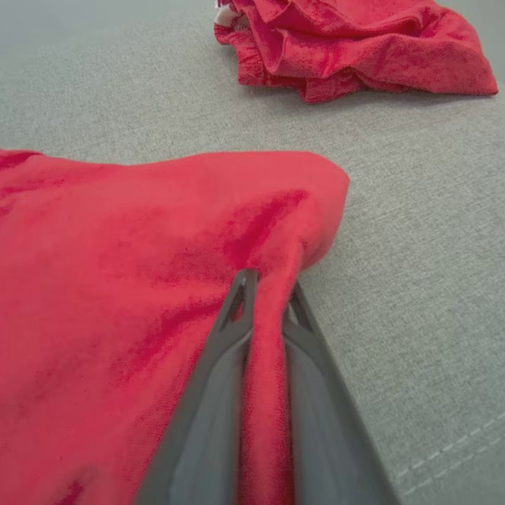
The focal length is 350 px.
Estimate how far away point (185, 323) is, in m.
0.109
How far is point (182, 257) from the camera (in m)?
0.115
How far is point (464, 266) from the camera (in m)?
0.138
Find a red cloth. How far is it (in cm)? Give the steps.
Position in the image: (329, 48)
Edge pixels: (236, 51), (481, 51)
Apparent size = 481 - 236 = 245 px
True size ≈ 14.5 cm
Distance from the camera = focal length * true size / apparent size = 350 * 14.5 / 245 = 20.7 cm
